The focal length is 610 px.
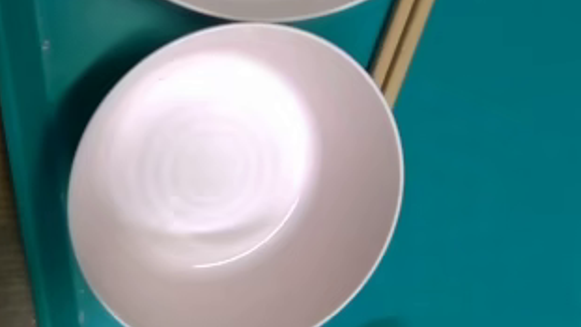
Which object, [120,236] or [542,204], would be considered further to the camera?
[542,204]

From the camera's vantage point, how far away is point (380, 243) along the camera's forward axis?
0.761 feet

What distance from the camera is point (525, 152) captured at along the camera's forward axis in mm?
314

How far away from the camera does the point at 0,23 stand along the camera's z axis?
0.630 ft

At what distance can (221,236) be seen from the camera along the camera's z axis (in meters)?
0.251

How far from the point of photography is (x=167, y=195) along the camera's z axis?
0.775 feet

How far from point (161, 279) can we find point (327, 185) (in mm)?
76

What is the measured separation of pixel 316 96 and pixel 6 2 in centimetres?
11.7

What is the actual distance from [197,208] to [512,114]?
0.157 meters

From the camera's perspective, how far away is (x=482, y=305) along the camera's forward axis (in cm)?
33.0

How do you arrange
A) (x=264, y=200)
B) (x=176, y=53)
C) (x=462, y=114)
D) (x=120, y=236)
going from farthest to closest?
1. (x=462, y=114)
2. (x=264, y=200)
3. (x=120, y=236)
4. (x=176, y=53)

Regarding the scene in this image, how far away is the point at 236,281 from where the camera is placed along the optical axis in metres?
0.251

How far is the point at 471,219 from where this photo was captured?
0.312 m

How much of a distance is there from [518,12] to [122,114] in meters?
0.183

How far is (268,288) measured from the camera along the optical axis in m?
0.247

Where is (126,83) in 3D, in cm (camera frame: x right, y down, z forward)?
(-5.2, -2.6, 18.8)

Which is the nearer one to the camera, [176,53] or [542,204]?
[176,53]

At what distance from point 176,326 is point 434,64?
15.7cm

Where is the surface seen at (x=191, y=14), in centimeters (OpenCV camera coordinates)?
(-3.8, -5.7, 23.1)

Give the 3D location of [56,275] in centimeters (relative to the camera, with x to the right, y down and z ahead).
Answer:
(-9.2, 4.5, 22.8)

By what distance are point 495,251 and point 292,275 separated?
0.125m

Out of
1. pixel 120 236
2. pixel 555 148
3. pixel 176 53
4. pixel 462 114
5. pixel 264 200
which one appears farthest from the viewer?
pixel 555 148

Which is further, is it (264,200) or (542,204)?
(542,204)
